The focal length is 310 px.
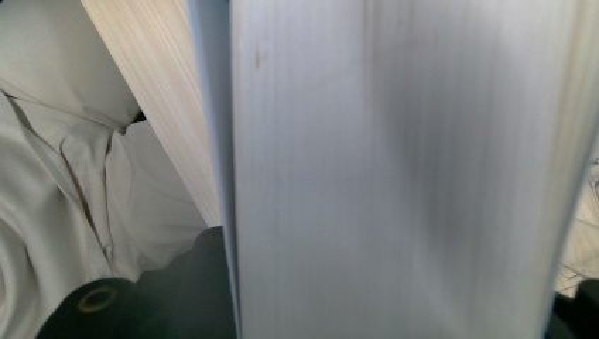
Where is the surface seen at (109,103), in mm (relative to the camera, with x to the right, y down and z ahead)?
(-256, -90, 413)

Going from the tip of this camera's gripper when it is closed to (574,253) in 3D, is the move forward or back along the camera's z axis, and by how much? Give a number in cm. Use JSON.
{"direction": "forward", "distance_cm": 19.7}

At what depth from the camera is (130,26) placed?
29.6cm

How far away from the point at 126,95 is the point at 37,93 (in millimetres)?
95

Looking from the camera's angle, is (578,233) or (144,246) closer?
(578,233)

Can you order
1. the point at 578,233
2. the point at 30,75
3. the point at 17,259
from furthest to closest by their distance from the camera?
the point at 30,75
the point at 17,259
the point at 578,233

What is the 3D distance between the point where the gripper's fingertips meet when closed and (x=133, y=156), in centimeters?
36.1

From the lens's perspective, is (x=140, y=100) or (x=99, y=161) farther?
(x=99, y=161)

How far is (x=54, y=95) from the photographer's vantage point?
37.6 centimetres

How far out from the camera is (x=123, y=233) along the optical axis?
39.0 centimetres

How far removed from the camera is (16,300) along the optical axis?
1.124 ft

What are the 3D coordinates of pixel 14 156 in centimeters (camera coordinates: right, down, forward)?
(-31.5, -1.6, 33.8)

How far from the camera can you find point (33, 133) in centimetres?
35.9

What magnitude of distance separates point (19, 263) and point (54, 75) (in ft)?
0.730

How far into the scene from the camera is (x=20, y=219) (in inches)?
13.22

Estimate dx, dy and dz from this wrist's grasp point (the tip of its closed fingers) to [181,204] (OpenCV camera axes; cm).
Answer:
(-15.8, 3.5, 27.7)

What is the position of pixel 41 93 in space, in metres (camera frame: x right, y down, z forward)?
(-0.312, -0.093, 0.370)

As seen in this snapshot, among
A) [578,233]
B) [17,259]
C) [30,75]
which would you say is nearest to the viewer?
[578,233]

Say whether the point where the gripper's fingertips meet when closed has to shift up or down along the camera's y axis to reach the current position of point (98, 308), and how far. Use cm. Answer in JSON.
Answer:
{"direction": "down", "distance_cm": 1.8}

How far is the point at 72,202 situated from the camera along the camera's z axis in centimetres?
36.2

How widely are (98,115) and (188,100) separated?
194 mm

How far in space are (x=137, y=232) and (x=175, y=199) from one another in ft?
0.215

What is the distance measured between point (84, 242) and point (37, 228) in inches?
2.11

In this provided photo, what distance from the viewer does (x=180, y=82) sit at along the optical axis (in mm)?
302

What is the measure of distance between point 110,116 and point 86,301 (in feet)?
1.432

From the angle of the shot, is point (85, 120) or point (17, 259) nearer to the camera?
point (17, 259)

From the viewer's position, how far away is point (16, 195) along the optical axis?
33.4 cm
